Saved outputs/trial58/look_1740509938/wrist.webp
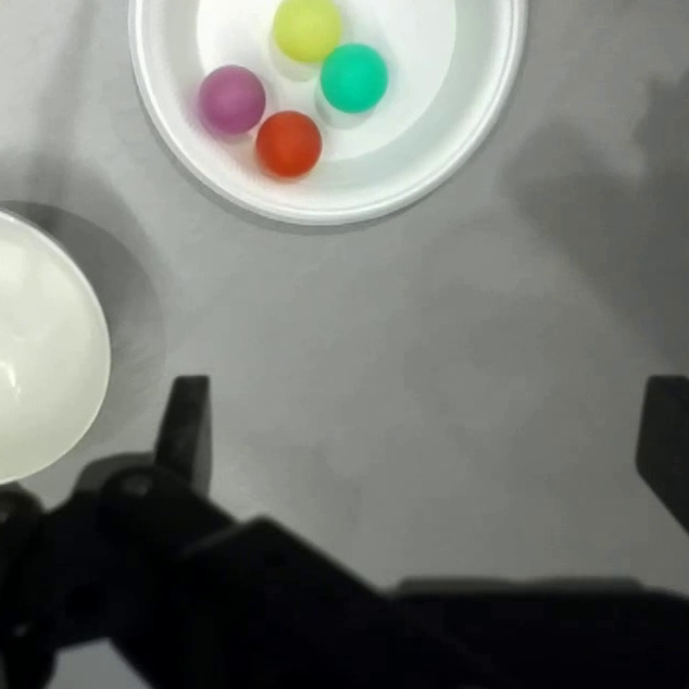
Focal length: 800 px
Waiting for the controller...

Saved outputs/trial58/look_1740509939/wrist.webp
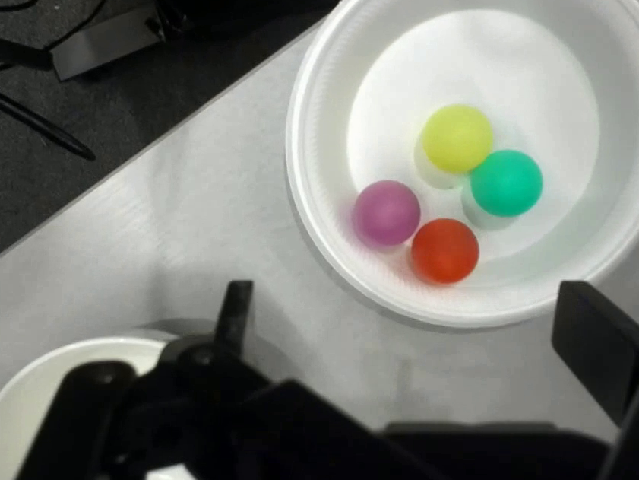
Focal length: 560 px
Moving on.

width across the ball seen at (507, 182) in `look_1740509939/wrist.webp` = 4 centimetres
